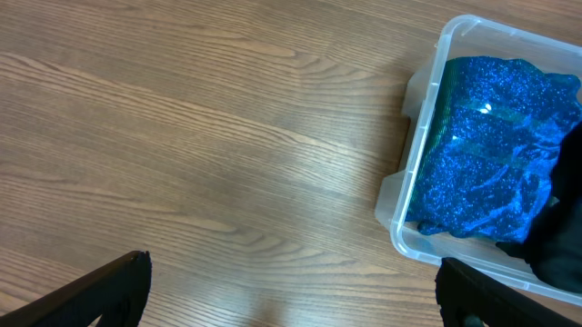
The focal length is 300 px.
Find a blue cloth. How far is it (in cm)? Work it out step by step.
Location: (507, 108)
Endpoints: (476, 236), (521, 60)
Span in the image = √((521 - 476)² + (236 - 60)²) = 182 px
Physical span ≈ 20.4 cm
Distance from the camera = focal length × physical span / span in the image = 300 × 20.4 / 182 = 33.6 cm
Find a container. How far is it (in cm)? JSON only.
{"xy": [474, 36], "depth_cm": 33.7}
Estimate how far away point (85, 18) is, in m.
0.459
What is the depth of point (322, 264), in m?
0.446
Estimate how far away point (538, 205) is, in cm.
34.3
